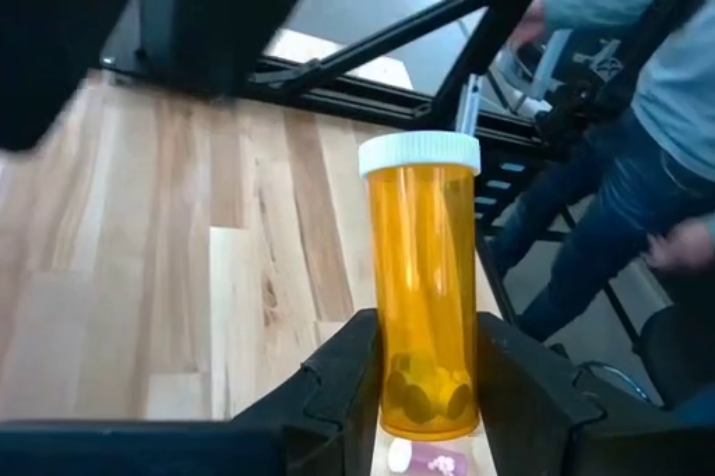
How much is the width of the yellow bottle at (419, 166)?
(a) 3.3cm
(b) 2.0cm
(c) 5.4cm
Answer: (b) 2.0cm
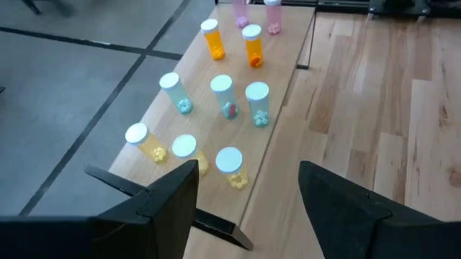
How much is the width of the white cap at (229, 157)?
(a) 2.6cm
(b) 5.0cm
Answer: (a) 2.6cm
